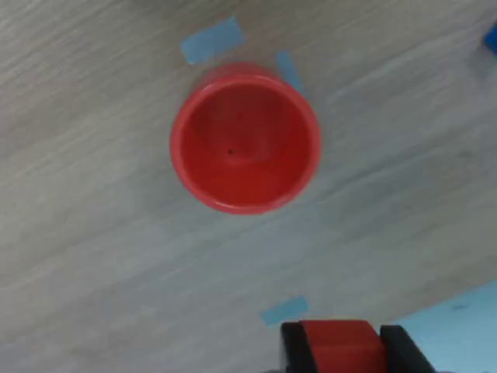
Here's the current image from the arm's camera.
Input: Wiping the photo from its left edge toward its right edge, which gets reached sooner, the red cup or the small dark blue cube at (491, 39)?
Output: The red cup
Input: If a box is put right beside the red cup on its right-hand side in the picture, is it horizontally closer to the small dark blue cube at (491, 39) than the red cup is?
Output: Yes
